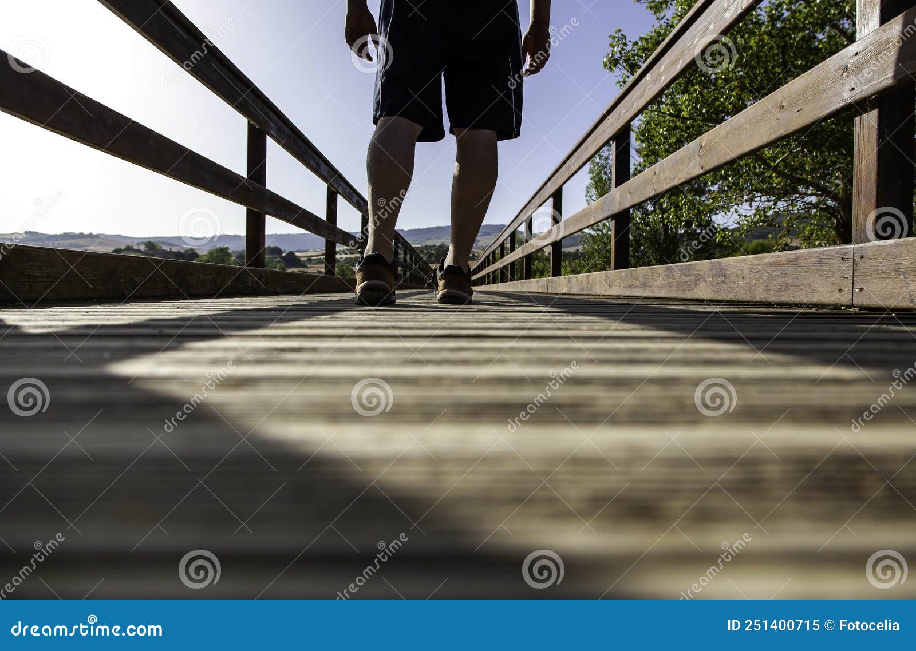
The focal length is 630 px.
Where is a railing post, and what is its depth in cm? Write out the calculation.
Pixel: (256, 215)
Opposite edges: (256, 266), (257, 129)
Apparent size = sqrt((257 - 256)^2 + (266 - 129)^2) = 137 px
Actual size ≈ 70.0 cm
Distance = focal length * actual size / apparent size = 630 * 70.0 / 137 = 321.9 cm
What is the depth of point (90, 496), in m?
0.702
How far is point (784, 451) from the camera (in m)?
0.736
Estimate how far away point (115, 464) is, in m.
0.723
